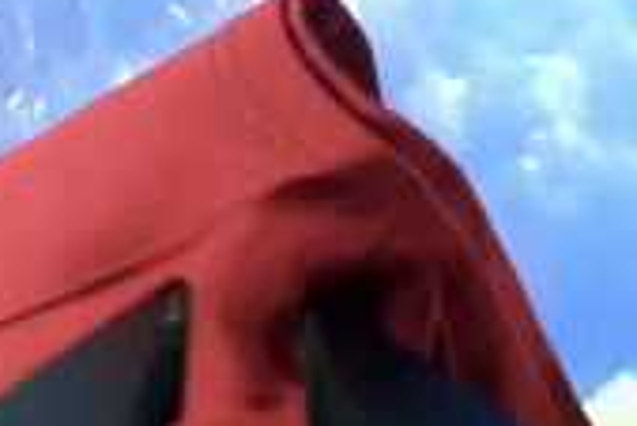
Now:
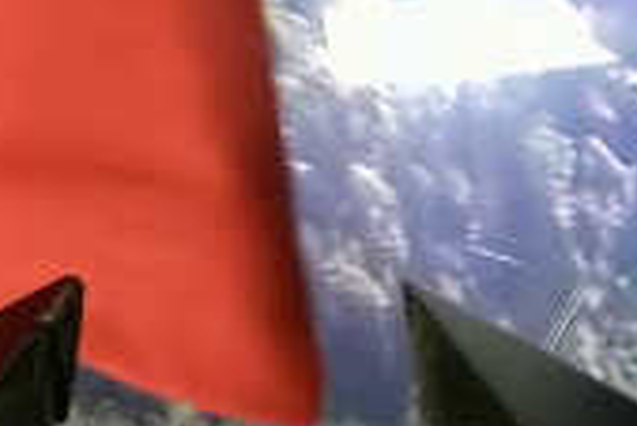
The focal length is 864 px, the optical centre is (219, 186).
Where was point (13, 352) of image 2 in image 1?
on the gripper
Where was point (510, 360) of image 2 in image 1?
on the gripper
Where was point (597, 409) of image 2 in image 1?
on the gripper
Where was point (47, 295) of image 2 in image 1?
on the gripper
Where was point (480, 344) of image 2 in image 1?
on the gripper
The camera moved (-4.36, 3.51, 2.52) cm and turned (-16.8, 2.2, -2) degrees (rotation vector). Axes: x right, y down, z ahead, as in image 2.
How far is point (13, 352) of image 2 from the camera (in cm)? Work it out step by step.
Same point in image 1: it moves with the camera, so can't triangulate
Depth ≈ 16.1 cm
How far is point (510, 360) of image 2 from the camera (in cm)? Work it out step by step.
Same point in image 1: it moves with the camera, so can't triangulate
Depth ≈ 15.2 cm
